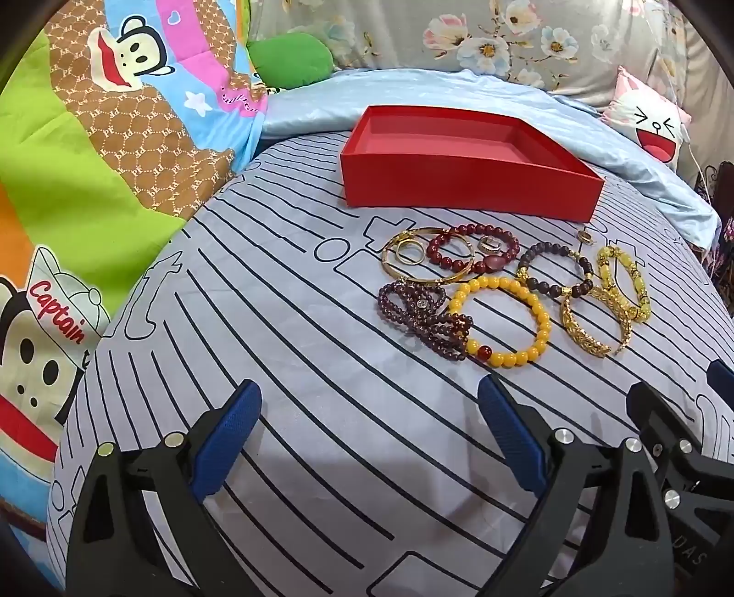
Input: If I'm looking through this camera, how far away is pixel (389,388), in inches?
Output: From the viewpoint of this photo, pixel (389,388) is 5.1 inches away.
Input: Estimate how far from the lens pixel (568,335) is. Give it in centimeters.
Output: From where the picture was taken, pixel (568,335) is about 13.8 centimeters away.
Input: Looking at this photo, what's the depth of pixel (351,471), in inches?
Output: From the viewpoint of this photo, pixel (351,471) is 4.1 inches away.
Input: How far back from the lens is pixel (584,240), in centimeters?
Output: Pixel (584,240) appears at a camera distance of 19.2 centimeters.
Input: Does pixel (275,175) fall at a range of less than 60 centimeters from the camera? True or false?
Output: true
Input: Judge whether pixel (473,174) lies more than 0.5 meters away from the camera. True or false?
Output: false
